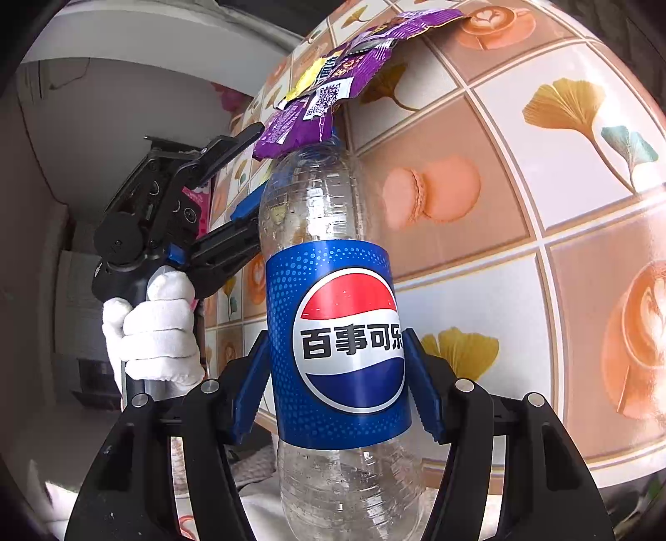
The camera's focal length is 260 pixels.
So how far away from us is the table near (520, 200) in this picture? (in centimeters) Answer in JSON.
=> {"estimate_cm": 9.6}
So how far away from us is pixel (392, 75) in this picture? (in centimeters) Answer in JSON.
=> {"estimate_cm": 16.1}
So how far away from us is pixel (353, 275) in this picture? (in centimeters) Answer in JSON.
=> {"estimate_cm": 9.7}
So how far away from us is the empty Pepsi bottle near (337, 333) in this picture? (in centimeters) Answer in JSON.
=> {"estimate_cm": 8.8}
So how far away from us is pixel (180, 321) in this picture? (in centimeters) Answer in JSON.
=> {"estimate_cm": 14.7}
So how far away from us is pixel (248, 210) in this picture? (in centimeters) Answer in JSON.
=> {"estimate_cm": 19.6}
